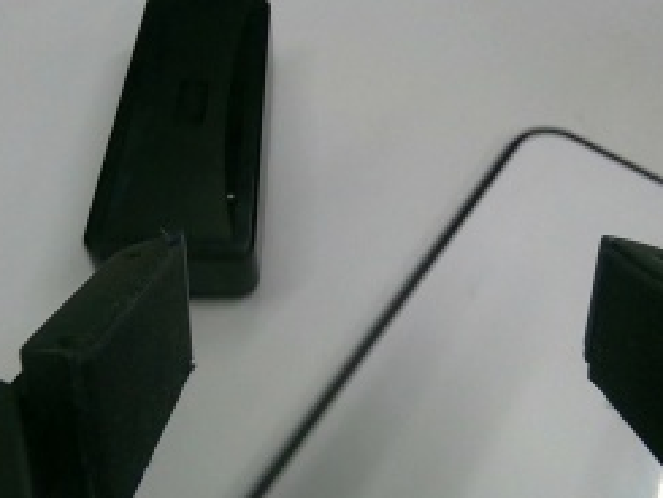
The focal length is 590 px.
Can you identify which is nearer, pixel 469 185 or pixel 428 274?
pixel 428 274

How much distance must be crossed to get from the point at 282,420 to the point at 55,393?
114 millimetres

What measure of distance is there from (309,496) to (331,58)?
185 millimetres

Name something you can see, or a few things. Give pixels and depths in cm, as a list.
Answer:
- box (185, 125): 19.5 cm

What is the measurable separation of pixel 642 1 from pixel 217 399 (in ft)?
0.957

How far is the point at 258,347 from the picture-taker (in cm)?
18.5

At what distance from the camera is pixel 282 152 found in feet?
0.757

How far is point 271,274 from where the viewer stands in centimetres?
20.0

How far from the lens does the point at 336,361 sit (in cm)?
18.4

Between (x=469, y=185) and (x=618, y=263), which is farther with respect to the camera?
(x=469, y=185)

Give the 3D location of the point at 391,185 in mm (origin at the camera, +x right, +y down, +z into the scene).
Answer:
(23, -24, 225)

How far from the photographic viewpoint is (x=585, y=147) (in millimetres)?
241

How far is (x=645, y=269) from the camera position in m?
0.084

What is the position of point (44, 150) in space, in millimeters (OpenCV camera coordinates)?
(-109, -38, 224)

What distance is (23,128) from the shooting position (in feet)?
0.752

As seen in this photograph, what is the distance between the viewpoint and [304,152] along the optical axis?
23.1cm

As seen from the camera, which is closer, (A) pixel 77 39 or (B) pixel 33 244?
(B) pixel 33 244

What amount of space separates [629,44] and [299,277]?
8.18 inches
